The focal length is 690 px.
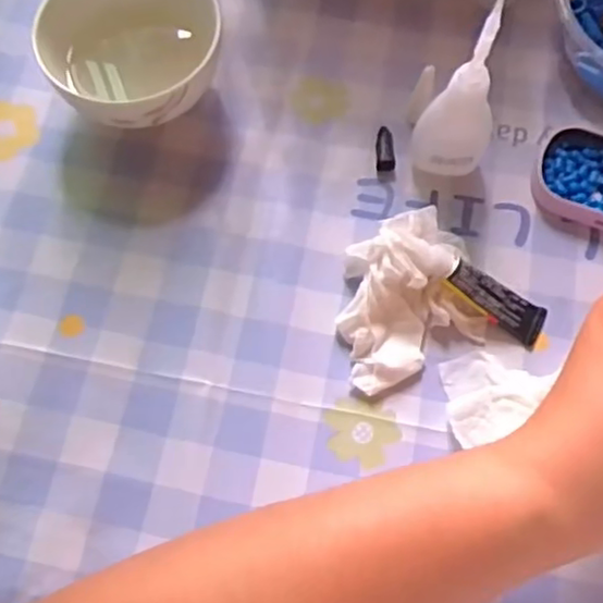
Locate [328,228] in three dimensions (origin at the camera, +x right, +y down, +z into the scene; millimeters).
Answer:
(13, -36, 340)

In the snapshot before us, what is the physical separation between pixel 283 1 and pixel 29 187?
0.175 meters

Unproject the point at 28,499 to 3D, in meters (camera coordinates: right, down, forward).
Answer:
(-0.116, 0.084, 0.289)

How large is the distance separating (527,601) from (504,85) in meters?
0.254

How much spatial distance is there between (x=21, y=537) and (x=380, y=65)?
0.291 meters

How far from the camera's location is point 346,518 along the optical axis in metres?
0.226

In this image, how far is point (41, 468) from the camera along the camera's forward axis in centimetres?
29.5

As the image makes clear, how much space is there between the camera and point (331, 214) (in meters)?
0.343

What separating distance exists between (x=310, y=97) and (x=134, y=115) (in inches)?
3.78

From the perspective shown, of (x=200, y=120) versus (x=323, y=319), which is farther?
(x=200, y=120)

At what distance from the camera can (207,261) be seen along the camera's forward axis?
0.331m

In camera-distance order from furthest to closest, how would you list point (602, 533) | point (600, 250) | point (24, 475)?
1. point (600, 250)
2. point (24, 475)
3. point (602, 533)

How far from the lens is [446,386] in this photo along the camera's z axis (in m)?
0.311

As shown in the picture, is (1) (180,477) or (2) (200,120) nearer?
(1) (180,477)

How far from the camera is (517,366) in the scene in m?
0.310

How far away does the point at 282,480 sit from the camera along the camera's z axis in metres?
0.296

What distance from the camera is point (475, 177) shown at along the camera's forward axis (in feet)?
1.153

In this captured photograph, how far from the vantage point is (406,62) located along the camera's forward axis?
37.7cm

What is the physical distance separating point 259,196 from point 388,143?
0.232ft

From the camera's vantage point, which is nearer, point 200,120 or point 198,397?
point 198,397

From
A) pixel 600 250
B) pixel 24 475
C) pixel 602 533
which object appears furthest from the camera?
pixel 600 250

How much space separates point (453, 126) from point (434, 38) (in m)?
0.092

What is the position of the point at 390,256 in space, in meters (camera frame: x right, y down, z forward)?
(0.039, -0.020, 0.308)
